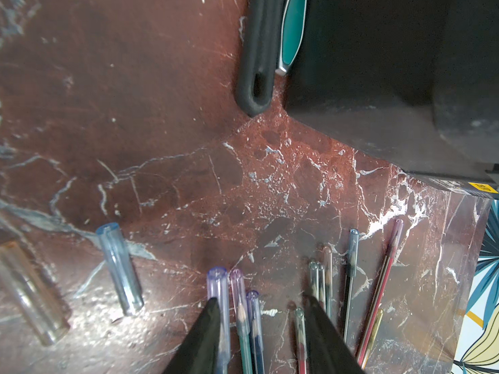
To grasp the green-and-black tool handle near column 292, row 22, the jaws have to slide right.
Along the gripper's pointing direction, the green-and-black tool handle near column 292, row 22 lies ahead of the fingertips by 118 mm.
